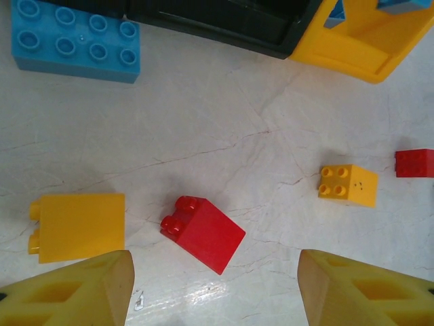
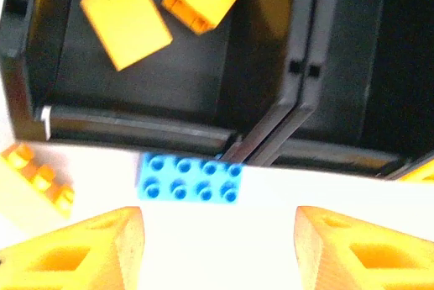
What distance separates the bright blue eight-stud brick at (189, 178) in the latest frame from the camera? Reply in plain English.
It's 7.8 inches away.
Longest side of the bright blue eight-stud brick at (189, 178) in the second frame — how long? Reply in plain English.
I'd say 2.5 inches.
